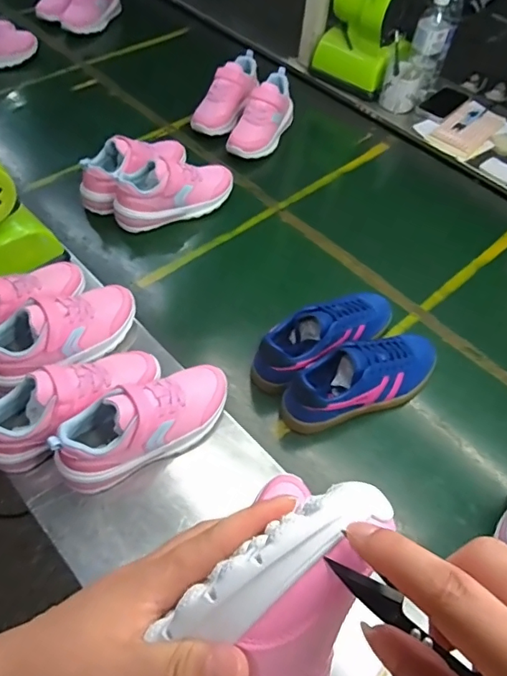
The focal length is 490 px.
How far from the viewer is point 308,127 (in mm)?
1283

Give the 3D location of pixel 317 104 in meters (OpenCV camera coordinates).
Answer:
(0.165, -0.596, 1.259)

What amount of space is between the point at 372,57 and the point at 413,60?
0.09 meters

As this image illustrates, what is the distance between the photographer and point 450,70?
5.857ft

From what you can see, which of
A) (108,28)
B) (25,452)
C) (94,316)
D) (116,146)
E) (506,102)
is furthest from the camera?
(506,102)

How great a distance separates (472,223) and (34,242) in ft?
2.77

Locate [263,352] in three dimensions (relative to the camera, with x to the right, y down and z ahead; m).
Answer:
(0.014, 0.020, 0.706)

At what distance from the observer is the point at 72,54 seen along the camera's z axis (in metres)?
1.31

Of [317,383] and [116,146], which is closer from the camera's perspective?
[317,383]

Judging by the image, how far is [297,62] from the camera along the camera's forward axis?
122.5 cm

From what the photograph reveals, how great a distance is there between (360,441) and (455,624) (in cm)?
57.7

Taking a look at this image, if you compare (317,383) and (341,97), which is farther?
(341,97)

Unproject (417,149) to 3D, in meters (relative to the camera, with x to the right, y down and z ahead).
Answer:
(0.359, -0.412, 1.078)

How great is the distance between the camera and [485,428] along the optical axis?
77.0 cm

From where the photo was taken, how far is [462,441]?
2.330 feet

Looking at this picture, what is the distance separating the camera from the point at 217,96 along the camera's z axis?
1.06 m

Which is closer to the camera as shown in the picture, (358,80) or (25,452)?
(25,452)

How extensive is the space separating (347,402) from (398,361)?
4.04 inches

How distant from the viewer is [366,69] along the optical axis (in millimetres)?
1126

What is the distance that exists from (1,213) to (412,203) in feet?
2.67

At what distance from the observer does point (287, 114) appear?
108.3 centimetres

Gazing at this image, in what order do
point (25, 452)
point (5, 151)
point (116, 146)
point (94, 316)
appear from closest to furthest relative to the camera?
point (25, 452)
point (94, 316)
point (116, 146)
point (5, 151)

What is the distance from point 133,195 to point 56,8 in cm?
80.5
